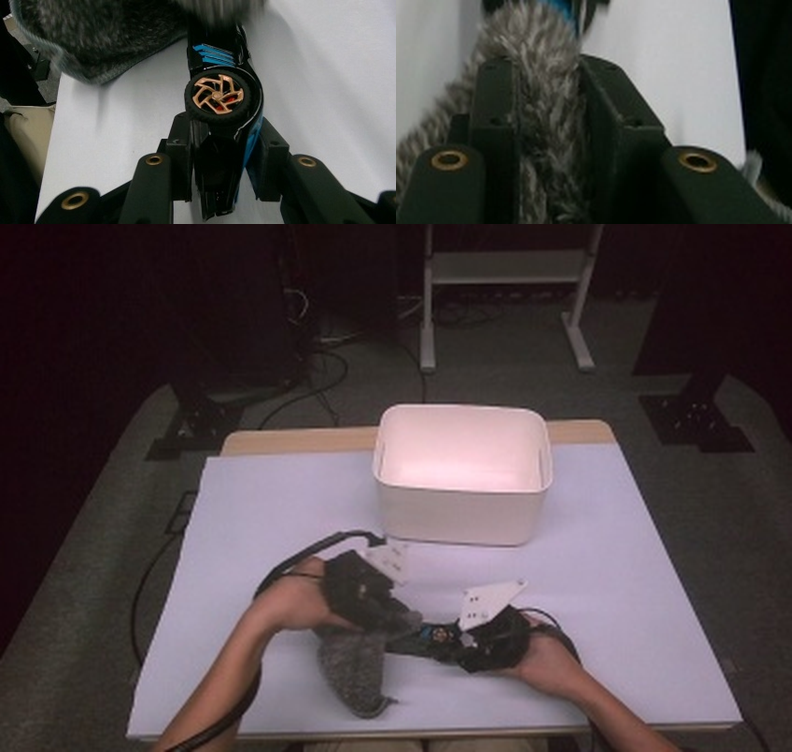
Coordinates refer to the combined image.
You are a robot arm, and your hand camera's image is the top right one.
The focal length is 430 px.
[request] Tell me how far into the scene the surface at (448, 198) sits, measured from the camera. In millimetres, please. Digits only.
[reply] 60
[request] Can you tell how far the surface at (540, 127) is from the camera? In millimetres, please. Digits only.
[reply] 92
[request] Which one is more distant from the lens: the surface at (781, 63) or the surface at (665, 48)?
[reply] surface at (781, 63)
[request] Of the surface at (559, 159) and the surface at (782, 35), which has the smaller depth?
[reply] surface at (559, 159)
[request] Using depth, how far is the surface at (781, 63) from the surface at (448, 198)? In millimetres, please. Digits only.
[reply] 293
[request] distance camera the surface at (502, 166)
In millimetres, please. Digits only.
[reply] 76
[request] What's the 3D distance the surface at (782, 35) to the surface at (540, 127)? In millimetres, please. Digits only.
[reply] 269
